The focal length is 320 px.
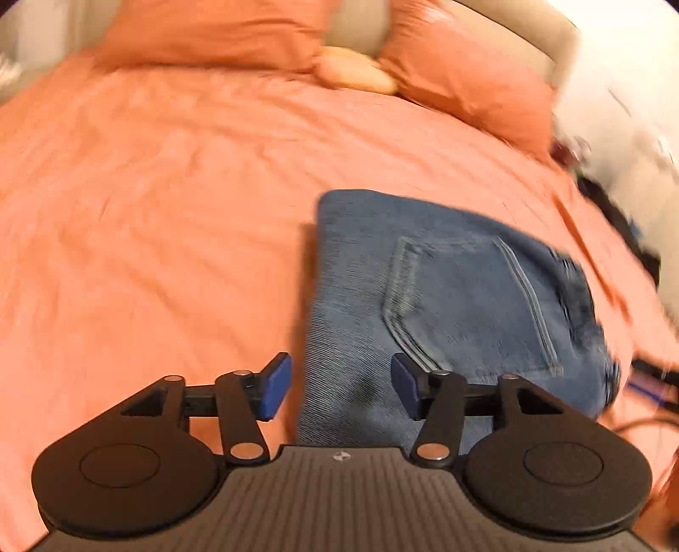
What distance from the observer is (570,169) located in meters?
0.875

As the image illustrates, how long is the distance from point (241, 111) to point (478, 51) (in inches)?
29.64

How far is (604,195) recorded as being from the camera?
0.751 m

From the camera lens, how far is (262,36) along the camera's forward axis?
560 mm

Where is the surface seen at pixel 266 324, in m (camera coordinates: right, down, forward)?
(-0.056, 0.032, 0.236)

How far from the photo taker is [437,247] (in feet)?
0.813

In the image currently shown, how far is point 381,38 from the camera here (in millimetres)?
763

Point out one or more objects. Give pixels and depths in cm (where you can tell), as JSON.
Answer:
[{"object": "cable", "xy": [655, 420]}, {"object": "blue denim pants", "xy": [445, 305]}, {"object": "orange bed sheet", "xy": [169, 212], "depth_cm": 27.3}]

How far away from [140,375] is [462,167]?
583 millimetres

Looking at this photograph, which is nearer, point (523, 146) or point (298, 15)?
point (298, 15)

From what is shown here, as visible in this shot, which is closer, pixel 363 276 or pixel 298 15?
pixel 363 276

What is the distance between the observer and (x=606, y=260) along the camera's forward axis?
0.509 meters

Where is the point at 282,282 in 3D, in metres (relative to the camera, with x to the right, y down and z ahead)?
(-0.048, -0.001, 0.266)

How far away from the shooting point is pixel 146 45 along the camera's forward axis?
19.58 inches

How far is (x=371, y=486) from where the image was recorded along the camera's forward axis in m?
0.051

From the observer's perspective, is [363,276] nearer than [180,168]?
Yes

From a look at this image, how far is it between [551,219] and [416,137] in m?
0.326

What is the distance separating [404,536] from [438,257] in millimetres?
224
